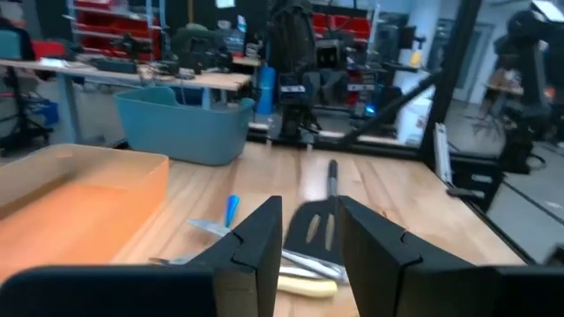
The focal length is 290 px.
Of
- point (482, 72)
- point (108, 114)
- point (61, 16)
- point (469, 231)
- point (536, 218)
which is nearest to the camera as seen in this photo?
point (469, 231)

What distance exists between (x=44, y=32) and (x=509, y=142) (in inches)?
221.49

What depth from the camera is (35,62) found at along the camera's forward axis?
2.055 m

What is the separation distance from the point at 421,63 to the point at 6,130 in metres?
4.993

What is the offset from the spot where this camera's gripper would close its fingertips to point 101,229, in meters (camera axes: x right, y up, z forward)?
(-0.208, -0.055, 0.197)

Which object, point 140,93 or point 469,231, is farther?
point 140,93

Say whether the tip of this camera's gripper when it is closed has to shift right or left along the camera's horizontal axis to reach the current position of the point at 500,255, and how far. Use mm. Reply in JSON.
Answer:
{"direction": "right", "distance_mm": 308}

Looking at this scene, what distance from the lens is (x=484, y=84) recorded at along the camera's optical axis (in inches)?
184.76

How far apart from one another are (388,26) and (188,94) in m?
3.436

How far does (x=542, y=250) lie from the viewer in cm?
192.5

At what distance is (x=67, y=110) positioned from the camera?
95.44 inches

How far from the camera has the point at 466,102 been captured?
16.086ft

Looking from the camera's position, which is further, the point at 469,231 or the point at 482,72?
the point at 482,72

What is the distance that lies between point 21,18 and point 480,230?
10.827ft

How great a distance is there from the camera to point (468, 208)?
0.546 meters

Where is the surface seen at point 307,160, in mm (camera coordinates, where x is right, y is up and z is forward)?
(54, 1, 682)

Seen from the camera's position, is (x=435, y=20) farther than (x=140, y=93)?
Yes

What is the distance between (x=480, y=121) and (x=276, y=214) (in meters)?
5.938

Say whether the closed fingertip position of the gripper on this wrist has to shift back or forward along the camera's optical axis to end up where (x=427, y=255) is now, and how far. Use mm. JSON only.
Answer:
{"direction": "back", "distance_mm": 48}

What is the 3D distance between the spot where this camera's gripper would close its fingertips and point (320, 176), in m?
0.505

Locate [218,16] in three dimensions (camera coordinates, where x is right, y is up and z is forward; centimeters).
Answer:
(-99.8, 221.5, 433.0)

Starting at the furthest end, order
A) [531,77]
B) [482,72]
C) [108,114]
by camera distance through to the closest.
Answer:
[482,72], [108,114], [531,77]

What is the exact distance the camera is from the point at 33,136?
2563 mm

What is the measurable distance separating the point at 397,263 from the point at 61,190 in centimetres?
54.0

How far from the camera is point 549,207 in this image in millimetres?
2543

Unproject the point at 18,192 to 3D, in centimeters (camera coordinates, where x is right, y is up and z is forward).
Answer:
(-37.1, -4.3, 39.4)

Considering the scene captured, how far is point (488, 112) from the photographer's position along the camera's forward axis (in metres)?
4.790
